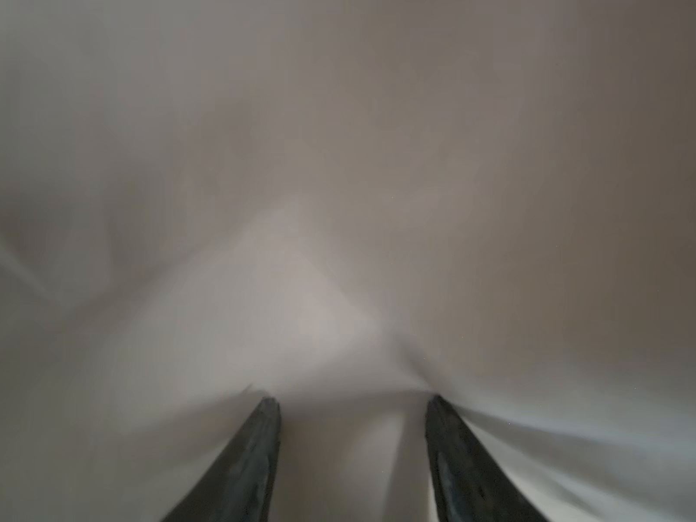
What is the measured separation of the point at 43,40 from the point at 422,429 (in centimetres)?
20.2

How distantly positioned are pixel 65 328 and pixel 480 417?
13.9 cm

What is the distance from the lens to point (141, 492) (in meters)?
0.086

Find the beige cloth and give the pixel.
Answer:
(329, 181)

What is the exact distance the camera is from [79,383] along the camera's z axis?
0.097 meters

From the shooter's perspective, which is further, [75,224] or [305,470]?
[75,224]

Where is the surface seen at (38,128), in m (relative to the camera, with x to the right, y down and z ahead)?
(-0.120, -0.048, 0.112)

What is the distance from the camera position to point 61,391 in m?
0.096

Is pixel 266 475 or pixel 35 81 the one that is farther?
pixel 35 81

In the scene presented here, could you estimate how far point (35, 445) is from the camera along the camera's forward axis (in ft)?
0.304

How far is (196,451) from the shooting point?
0.087m

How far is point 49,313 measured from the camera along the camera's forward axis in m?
0.100

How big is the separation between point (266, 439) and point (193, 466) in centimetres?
2.5

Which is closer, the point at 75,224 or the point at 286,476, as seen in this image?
the point at 286,476

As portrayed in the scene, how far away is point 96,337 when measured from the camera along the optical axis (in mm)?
100

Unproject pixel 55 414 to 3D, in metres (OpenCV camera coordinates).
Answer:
(-0.093, 0.045, 0.095)

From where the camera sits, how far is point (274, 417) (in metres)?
0.090
